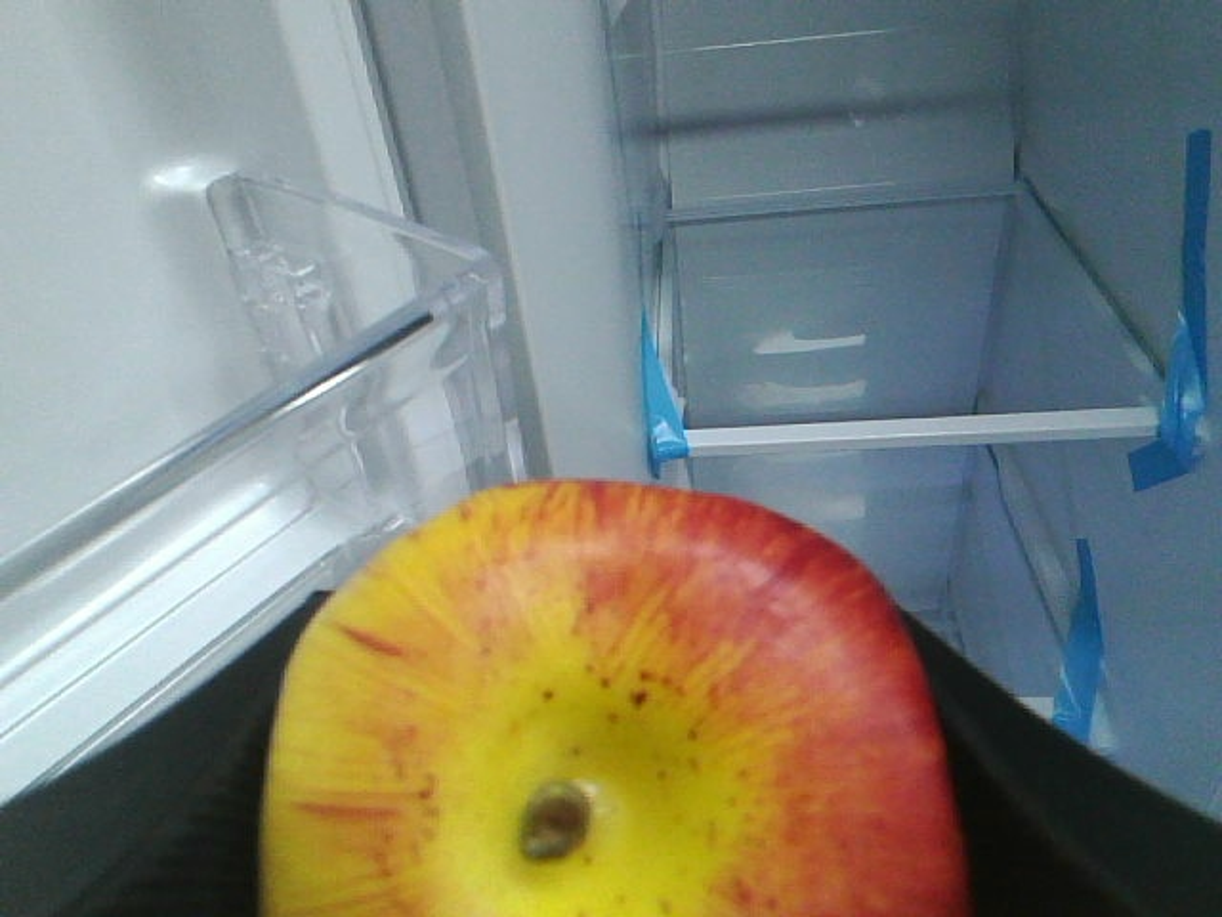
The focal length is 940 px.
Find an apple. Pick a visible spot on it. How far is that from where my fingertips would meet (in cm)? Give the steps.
Where the fingertips would meet: pixel (614, 663), depth ≈ 12.0 cm
Apple: pixel (611, 707), depth ≈ 8.2 cm
Ahead = object depth − fingertip depth = 8.2 − 12.0 = -3.8 cm
Right of the fingertips ≈ 0.0 cm
Down from the fingertips ≈ -0.6 cm
Distance = √(ahead² + right² + down²) = √((-3.8)² + 0.0² + (-0.6)²) = 3.8 cm
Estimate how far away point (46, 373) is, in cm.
23.9
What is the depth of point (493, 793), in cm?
7.8
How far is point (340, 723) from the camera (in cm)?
8.0
